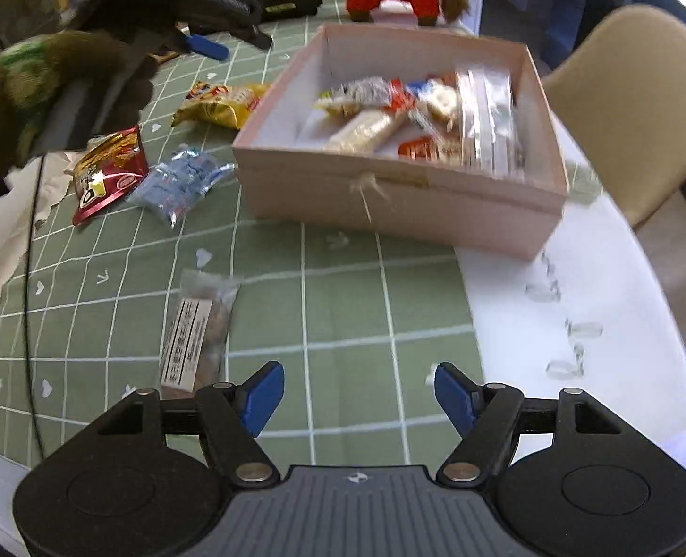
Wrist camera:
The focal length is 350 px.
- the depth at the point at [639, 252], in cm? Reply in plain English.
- The range from the camera to the point at [639, 252] is 17.9cm.
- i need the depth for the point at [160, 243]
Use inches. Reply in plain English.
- Seen from the camera, the point at [160, 243] lies at a depth of 9.9in.
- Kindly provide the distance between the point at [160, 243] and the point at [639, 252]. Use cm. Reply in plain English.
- distance from the point at [160, 243] to the point at [639, 252] is roughly 35.7cm
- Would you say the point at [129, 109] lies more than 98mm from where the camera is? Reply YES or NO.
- YES
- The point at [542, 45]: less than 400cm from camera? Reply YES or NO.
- YES
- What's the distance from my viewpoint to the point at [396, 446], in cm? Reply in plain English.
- From where the picture was taken, the point at [396, 446] is about 16.8cm away.
